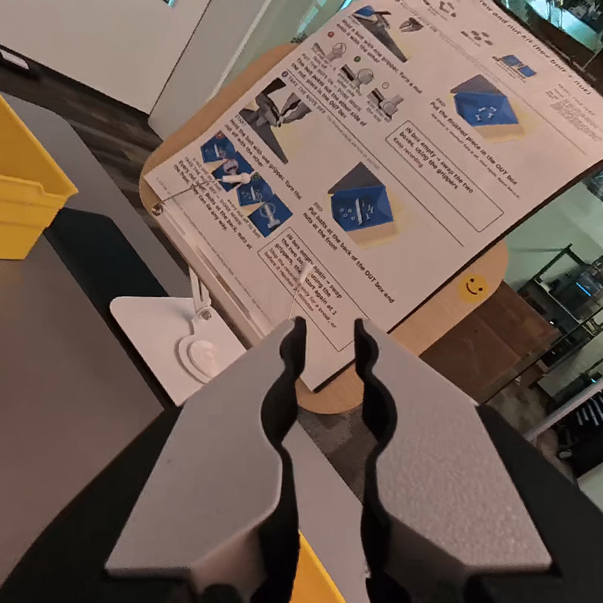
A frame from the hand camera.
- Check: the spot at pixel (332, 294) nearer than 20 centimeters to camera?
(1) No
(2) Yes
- (1)
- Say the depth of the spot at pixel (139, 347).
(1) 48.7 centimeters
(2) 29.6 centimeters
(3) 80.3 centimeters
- (1)
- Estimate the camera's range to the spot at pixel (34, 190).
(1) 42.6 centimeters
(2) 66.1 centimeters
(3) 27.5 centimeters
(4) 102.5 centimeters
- (1)
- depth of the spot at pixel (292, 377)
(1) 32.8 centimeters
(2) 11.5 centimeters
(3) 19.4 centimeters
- (2)
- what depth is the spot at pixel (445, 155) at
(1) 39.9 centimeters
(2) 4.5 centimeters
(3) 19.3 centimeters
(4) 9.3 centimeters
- (1)
